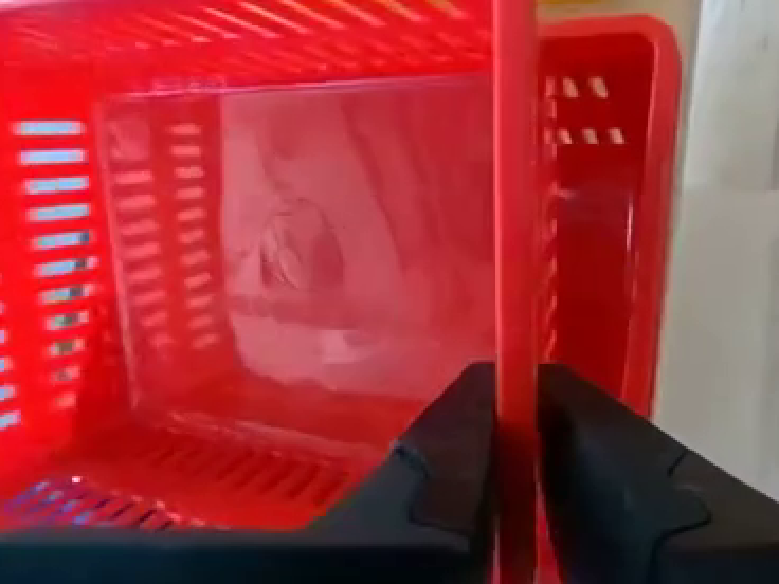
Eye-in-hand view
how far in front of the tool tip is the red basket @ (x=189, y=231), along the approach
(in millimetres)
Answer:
Still 102 millimeters.
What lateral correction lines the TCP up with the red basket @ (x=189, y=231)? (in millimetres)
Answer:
It's 94 millimeters left.
